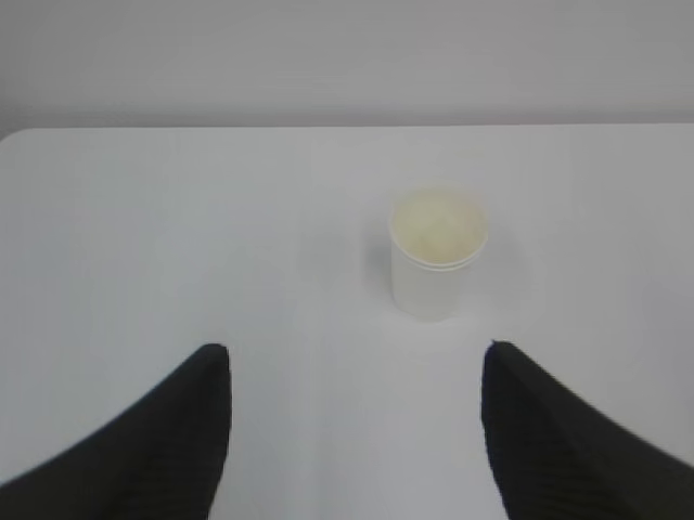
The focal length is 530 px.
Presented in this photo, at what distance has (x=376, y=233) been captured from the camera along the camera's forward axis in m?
0.455

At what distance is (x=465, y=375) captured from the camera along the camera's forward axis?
0.369 metres

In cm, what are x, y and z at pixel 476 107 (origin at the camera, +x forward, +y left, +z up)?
(55.4, -13.4, 13.9)

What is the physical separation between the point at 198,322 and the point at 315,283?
93mm

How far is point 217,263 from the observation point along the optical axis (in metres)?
0.437

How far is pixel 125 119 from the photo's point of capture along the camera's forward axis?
57.7 cm

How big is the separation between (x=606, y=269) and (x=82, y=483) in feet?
1.407

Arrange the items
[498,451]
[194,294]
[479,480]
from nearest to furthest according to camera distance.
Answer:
[498,451] < [479,480] < [194,294]

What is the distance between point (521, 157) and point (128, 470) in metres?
0.495

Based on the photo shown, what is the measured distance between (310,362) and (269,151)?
23.7 centimetres

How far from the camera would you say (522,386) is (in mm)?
97

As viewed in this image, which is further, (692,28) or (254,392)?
(692,28)

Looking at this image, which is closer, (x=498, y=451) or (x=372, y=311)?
(x=498, y=451)

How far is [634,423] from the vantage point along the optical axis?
0.343 meters

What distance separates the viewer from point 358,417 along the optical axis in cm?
35.1

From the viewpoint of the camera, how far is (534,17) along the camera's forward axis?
474mm

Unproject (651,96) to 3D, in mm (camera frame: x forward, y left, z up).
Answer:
(538, -304, 145)
